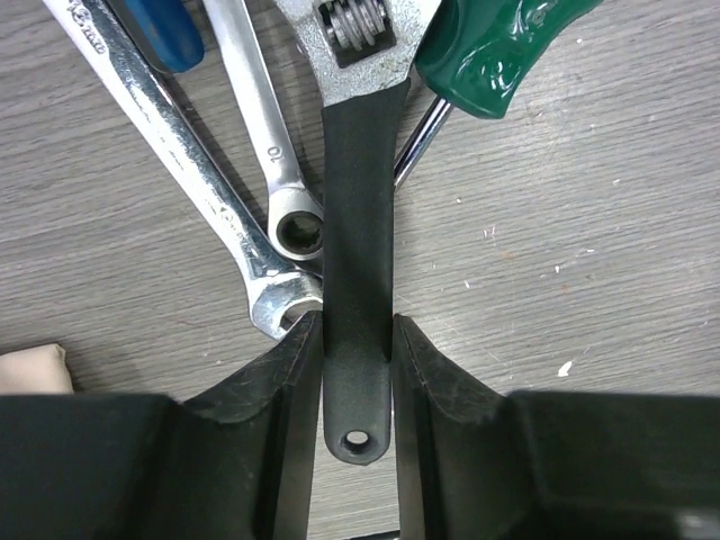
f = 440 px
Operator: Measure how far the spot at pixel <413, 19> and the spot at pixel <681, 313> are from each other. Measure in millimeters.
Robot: 164mm.
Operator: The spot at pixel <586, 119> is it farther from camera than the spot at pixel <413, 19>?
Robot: Yes.
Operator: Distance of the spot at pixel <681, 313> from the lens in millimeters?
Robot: 183mm.
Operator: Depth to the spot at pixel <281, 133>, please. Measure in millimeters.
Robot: 129mm.
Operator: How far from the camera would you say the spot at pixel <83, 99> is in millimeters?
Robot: 123mm.
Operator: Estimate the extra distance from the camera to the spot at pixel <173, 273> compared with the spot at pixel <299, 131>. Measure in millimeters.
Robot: 25mm.
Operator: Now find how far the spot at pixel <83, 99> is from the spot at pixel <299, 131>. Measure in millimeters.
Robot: 61mm.
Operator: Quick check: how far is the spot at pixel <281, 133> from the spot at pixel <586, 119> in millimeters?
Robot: 94mm.
